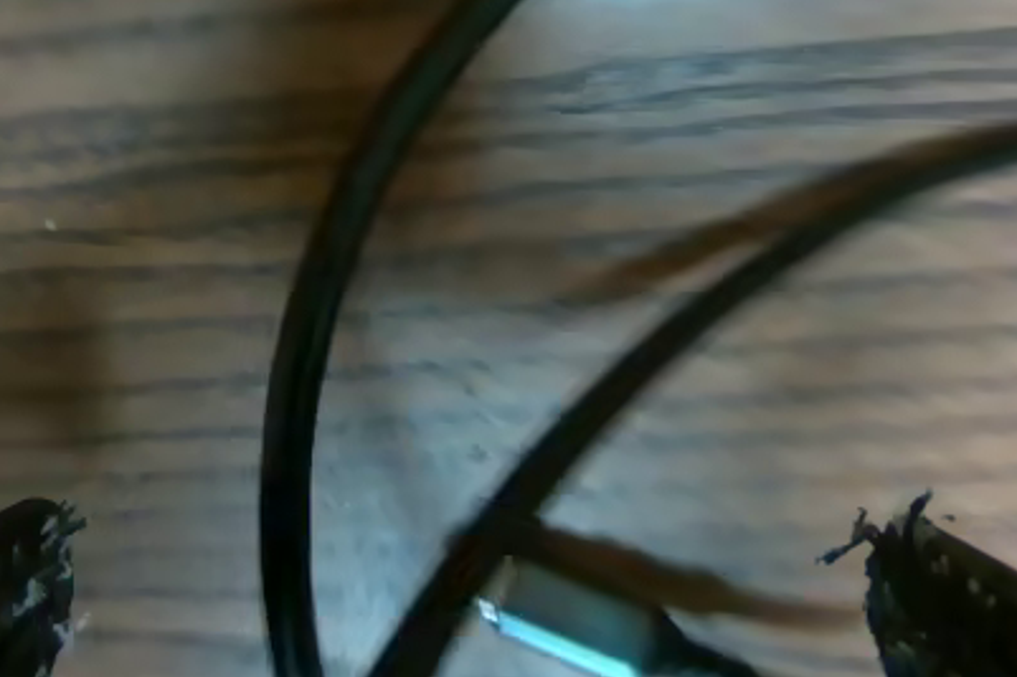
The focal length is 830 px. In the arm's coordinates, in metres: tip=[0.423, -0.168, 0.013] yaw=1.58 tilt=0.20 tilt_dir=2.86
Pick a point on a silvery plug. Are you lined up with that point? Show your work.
Silvery plug: at (569, 637)
Spot straight below the gripper: (467, 481)
Offset right in the picture ≈ 0.013 m
Offset up in the picture ≈ -0.020 m
Picture right, in the arm's axes = (cos(yaw), sin(yaw)) = (cos(1.58), sin(1.58)) = (-0.009, 1.000)
Picture up, in the arm's axes = (-sin(yaw), cos(yaw)) = (-1.000, -0.009)
Move = offset right * picture right + offset up * picture up = 0.013 * (-0.009, 1.000) + (-0.020) * (-1.000, -0.009) = (0.020, 0.013) m
Target = tip + move = (0.423, -0.168) + (0.020, 0.013) = (0.443, -0.155) m
Length of the move = sqrt(0.020^2 + 0.013^2) = 0.024 m
Lined up (within 0.02 m)? 0.024 >= 0.02, so no
